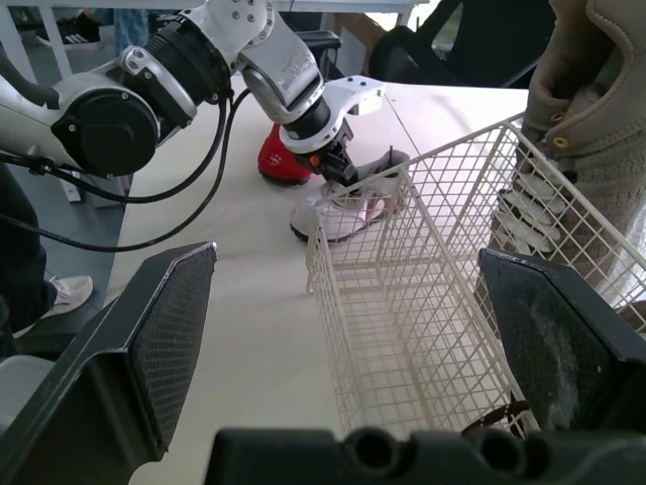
Input: please estimate depth for the point at <318, 148>
a. 1.45 metres b. 0.38 metres c. 0.19 metres d. 0.74 metres
Output: b.
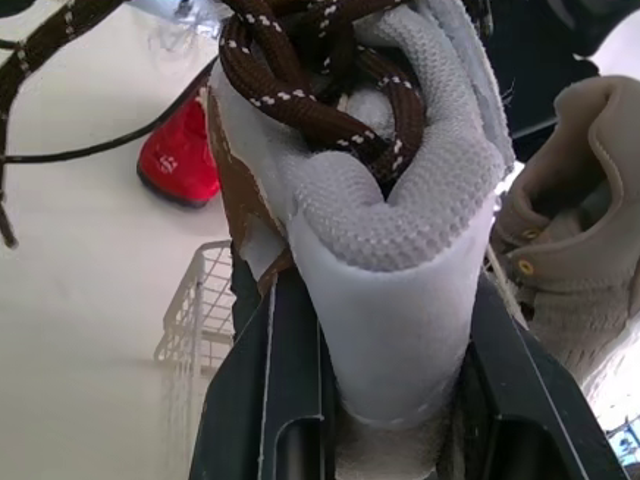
Input: please estimate depth for the point at <298, 162>
a. 0.07 metres b. 0.10 metres
Output: a.
